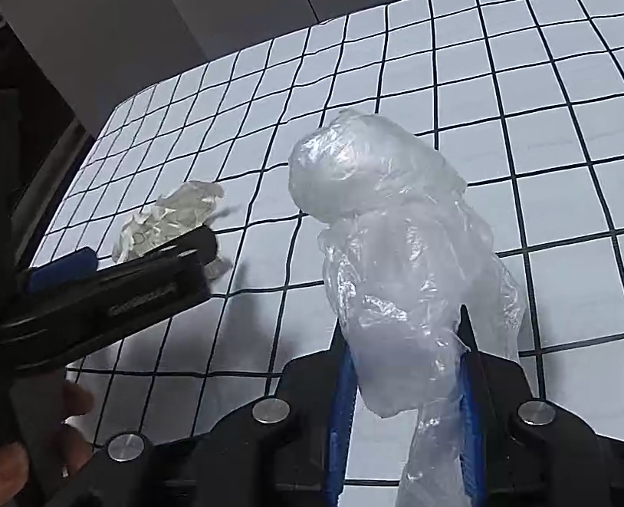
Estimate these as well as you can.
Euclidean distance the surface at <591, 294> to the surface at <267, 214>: 18.4cm.
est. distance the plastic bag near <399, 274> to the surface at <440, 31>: 28.4cm.
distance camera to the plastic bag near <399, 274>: 10.6cm.
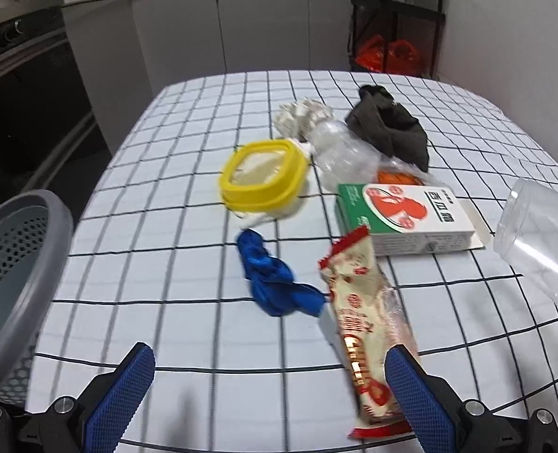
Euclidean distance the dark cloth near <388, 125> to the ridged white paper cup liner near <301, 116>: 8.9cm.
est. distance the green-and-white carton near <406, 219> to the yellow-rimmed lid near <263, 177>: 11.2cm.
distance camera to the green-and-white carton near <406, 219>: 18.1cm.
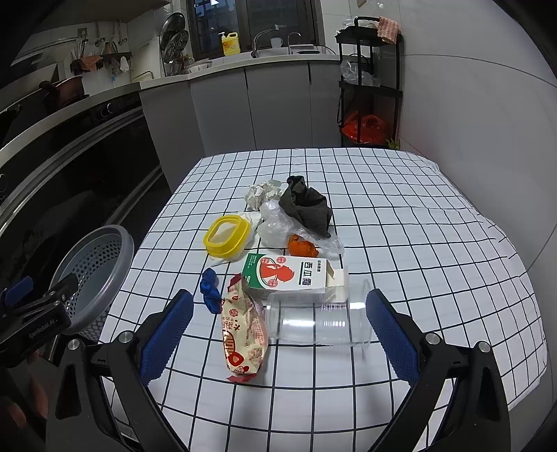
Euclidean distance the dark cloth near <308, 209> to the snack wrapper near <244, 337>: 18.4cm.
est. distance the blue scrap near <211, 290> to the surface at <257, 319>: 6.6cm.
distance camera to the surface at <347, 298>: 23.7cm.
